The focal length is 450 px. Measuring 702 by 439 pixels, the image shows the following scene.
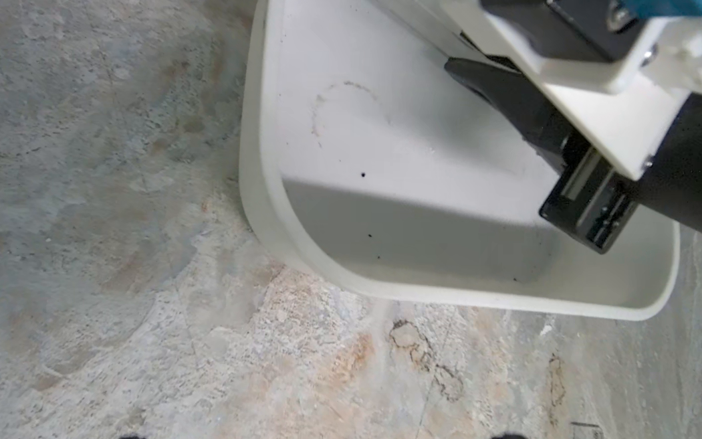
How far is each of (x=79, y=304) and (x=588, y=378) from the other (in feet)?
0.99

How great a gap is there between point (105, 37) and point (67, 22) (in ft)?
0.05

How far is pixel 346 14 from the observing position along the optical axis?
0.24 meters

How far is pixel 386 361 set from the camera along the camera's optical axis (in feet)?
0.75

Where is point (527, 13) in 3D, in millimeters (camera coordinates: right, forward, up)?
(48, 125, 53)

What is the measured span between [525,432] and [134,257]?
0.23m

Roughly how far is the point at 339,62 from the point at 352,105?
0.86 inches

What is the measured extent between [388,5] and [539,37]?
0.14 metres

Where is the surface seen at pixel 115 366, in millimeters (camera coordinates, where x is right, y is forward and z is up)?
(-90, 166, -52)

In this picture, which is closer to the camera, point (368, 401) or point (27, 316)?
point (27, 316)

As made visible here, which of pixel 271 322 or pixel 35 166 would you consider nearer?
pixel 35 166

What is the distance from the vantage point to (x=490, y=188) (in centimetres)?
27.8

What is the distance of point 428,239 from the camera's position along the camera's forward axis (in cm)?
25.0

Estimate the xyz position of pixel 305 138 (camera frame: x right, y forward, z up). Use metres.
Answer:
(-0.023, 0.217, 0.037)

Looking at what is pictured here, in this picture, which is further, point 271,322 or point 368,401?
point 368,401

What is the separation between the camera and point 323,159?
0.22 meters

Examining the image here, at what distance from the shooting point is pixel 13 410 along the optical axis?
149mm

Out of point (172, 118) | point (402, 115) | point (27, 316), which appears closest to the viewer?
point (27, 316)

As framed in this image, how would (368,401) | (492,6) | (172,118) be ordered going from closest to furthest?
(492,6), (172,118), (368,401)

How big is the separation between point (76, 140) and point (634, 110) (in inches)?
8.17

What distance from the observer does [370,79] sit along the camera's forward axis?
0.24 meters

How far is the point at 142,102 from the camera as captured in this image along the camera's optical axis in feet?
0.59

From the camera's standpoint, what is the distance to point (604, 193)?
18.7 centimetres
